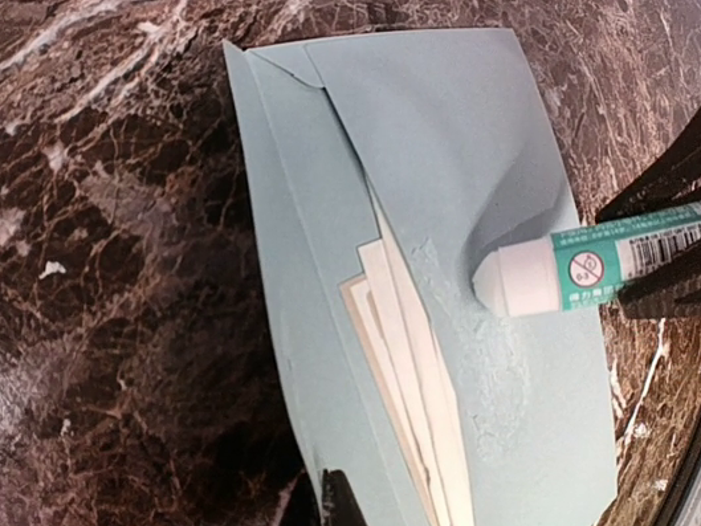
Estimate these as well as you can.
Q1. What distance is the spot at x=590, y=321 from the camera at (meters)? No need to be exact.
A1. approximately 0.16 m

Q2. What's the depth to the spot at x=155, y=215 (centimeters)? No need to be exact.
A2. approximately 10 cm

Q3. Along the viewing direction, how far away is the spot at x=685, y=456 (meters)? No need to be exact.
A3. approximately 0.23 m

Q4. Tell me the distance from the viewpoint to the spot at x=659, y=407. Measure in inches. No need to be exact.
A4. approximately 8 in

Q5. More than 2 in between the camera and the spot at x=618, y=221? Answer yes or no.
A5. yes

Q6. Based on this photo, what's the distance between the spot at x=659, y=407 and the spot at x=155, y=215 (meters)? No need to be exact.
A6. approximately 0.26 m

